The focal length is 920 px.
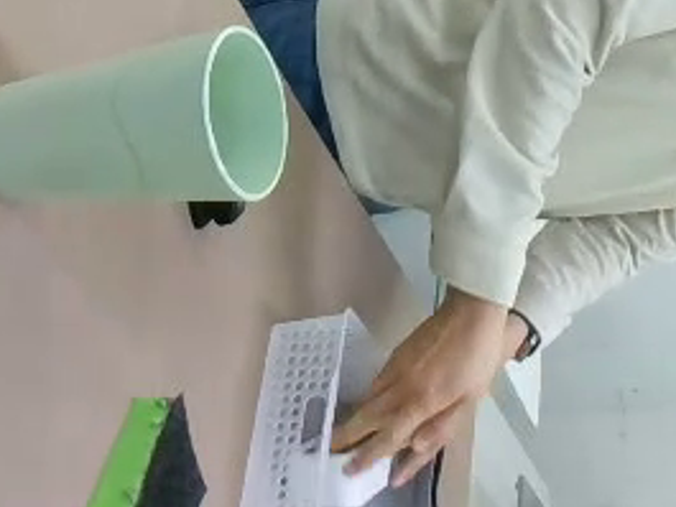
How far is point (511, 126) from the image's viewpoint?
78.7 cm

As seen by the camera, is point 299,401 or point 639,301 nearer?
point 299,401

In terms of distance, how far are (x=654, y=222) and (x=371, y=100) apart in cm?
35.1

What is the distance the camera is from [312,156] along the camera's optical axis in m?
0.93

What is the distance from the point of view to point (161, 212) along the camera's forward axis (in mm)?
670

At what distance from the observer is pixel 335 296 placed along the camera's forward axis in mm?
964

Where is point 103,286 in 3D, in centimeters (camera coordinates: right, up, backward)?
(-15.5, -2.4, -59.7)

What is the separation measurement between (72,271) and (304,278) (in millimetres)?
355

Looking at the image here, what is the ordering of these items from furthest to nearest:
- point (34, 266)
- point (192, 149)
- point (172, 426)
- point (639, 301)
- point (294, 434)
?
point (639, 301) → point (294, 434) → point (34, 266) → point (192, 149) → point (172, 426)

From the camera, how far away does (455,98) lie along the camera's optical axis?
3.079ft

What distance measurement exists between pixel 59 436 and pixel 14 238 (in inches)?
4.93

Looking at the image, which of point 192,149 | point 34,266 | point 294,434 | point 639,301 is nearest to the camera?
point 192,149

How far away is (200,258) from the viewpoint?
0.72 m

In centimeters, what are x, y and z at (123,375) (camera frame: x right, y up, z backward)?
(-14.5, -8.4, -61.2)

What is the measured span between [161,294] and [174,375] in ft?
0.20

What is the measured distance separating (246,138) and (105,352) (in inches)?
7.51

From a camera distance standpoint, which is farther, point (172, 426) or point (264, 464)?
point (264, 464)

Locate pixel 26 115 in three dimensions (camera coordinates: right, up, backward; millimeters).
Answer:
(-167, 71, -469)

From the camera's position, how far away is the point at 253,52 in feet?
1.57

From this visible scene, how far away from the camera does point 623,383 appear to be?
3.68 m

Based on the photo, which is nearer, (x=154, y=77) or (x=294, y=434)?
(x=154, y=77)

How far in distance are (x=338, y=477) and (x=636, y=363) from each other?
2998 mm

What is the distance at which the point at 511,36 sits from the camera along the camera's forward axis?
78.9cm
